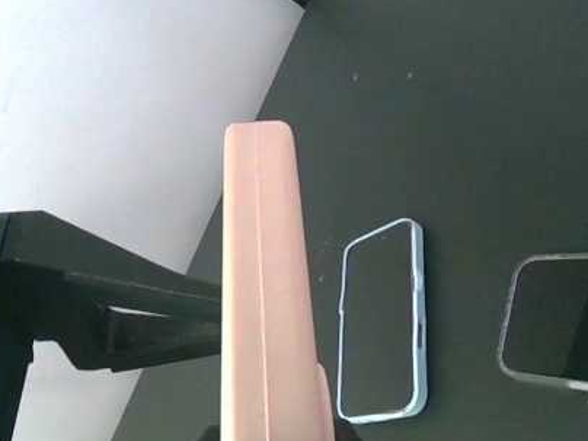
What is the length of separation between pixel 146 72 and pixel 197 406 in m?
0.421

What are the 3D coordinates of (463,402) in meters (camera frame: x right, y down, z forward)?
(0.106, 0.114, 0.355)

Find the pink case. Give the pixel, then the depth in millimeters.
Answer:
(264, 325), 82 millimeters

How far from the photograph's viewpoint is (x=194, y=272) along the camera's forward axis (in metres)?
0.727

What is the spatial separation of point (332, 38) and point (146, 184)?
29.6cm

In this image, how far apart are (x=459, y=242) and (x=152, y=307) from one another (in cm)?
30.5

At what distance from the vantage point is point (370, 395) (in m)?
0.399

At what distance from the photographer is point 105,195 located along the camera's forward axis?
71.9cm

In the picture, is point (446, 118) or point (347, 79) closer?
point (446, 118)

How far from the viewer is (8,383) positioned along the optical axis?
0.142m

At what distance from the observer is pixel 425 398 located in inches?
14.65

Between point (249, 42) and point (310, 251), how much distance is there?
14.89 inches

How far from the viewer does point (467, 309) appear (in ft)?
1.257

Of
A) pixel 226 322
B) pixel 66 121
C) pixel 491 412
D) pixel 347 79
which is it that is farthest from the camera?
pixel 66 121

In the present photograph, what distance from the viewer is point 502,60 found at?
0.456 metres

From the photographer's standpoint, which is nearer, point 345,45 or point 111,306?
point 111,306

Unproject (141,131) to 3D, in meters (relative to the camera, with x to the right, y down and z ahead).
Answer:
(-0.197, -0.114, 0.735)

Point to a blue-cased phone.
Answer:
[384, 322]

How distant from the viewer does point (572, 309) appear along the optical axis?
12.59 inches
